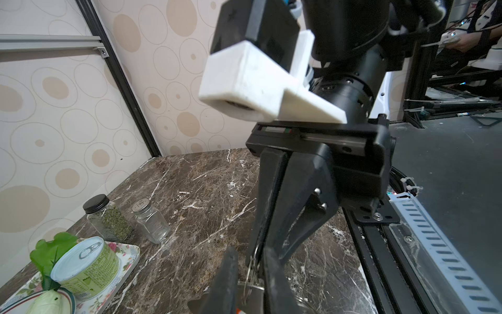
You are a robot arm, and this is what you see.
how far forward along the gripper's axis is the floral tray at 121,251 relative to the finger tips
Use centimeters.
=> 19.2 cm
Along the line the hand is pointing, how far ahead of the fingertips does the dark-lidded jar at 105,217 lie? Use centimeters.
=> 21.8 cm
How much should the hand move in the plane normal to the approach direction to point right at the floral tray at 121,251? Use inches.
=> Left: 10.6 in, then down: 9.7 in
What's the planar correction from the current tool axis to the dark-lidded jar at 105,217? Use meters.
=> Left: 0.298 m, then down: 0.183 m
